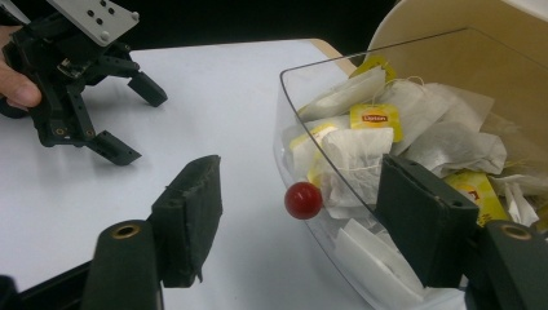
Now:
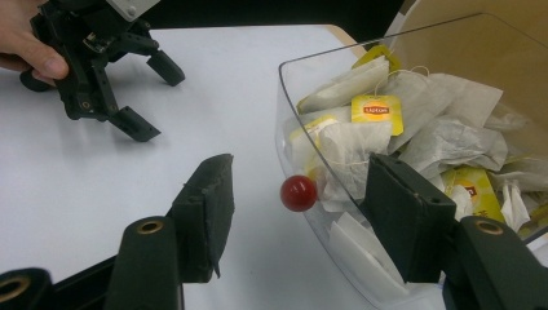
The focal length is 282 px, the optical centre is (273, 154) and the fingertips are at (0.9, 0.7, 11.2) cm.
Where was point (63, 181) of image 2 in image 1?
[39, 211]
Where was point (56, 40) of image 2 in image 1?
[28, 68]
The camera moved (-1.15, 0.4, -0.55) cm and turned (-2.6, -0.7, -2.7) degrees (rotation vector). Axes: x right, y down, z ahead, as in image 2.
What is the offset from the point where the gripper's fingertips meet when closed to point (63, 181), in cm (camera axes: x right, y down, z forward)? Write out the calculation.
Same point in image 1: (39, 211)
Lens distortion: small
Without the rotation = (39, 211) rotated by (2.6, 0.7, 2.7) degrees = (44, 187)
Shift in x = 44 - 63 = -19 px
Pixels from centre = 44 - 273 = -229 px
Depth = (focal length × move right - pixels from centre × move ahead) / shift = (282 × (-1.15) - (-229) × (-0.55)) / (-19) = (-324.3 - 125.95) / (-19) = -450.25 / (-19) = 23.7 cm
Right of the camera ≈ -17.8 cm
Down from the camera ≈ 2.3 cm
From the fingertips = (right, down, depth) - fingertips = (-17.8, 2.3, 23.7) - (0.9, 0.7, 11.2) = (-18.7, 1.6, 12.5) cm
Between the fingers? no
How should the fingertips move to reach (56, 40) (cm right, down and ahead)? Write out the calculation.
Same point in image 1: (28, 68)
Lens distortion: small
Without the rotation = (28, 68) rotated by (2.6, 0.7, 2.7) degrees = (35, 43)
Shift in x = 35 - 56 = -21 px
Pixels from centre = 35 - 273 = -238 px
Depth = (focal length × move right - pixels from centre × move ahead) / shift = (282 × (-1.15) - (-238) × (-0.55)) / (-21) = (-324.3 - 130.9) / (-21) = -455.2 / (-21) = 21.7 cm
Right of the camera ≈ -16.9 cm
Down from the camera ≈ -8.9 cm
From the fingertips = (right, down, depth) - fingertips = (-16.9, -8.9, 21.7) - (0.9, 0.7, 11.2) = (-17.8, -9.6, 10.5) cm
Between the fingers? no
